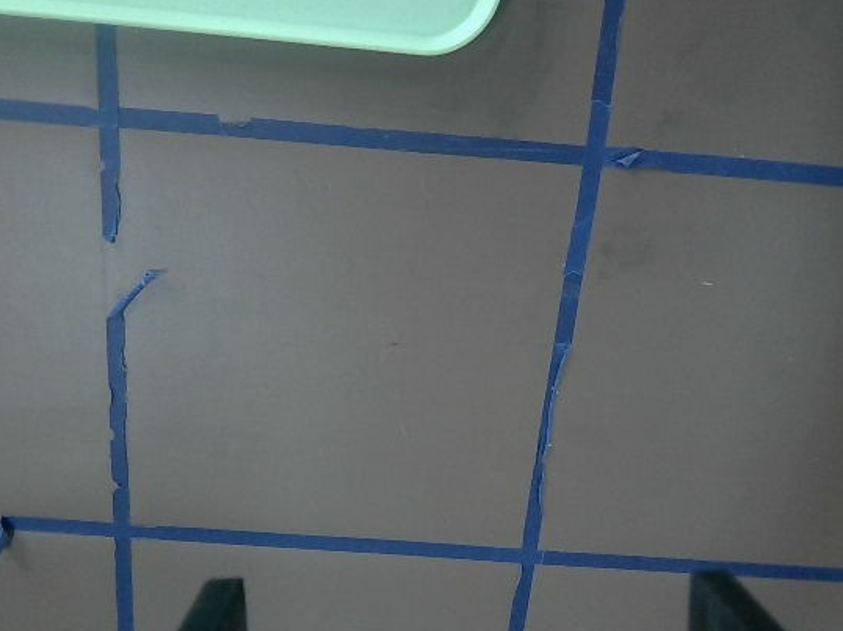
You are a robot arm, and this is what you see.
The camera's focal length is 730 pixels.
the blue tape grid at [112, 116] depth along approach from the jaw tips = 21.4 centimeters
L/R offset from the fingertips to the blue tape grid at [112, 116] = left by 16.1 centimeters
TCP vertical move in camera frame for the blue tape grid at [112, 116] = up
